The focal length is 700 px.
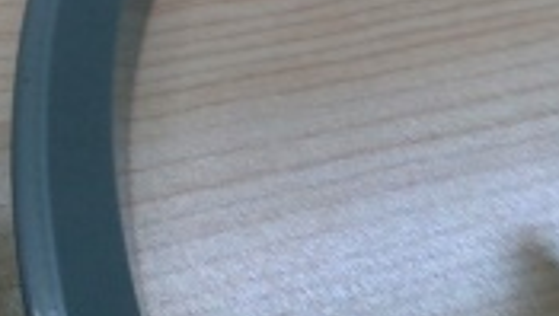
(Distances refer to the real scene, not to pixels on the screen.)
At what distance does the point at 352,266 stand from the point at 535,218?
1.16 inches

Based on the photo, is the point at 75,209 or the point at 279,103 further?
the point at 279,103

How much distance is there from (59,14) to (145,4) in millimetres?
25

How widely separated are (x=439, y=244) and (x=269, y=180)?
0.089 ft

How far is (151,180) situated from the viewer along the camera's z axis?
0.106 m

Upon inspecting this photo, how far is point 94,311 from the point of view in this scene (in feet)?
0.246

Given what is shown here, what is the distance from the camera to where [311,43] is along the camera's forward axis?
0.392ft

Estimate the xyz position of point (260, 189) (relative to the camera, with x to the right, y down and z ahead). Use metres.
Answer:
(-0.003, 0.005, 0.107)

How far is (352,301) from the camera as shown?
3.98 inches

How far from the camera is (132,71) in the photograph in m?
0.109

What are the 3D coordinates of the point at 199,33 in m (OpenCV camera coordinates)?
(-0.014, -0.021, 0.119)

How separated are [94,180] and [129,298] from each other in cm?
1.5

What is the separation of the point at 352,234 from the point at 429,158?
0.018m

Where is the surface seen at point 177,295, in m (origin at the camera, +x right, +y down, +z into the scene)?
(-0.015, 0.020, 0.099)

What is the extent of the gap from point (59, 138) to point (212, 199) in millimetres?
30

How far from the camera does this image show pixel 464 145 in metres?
0.114

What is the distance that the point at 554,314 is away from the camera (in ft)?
0.337

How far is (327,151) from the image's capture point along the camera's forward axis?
11.1 cm

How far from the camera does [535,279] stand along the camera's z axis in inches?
4.13
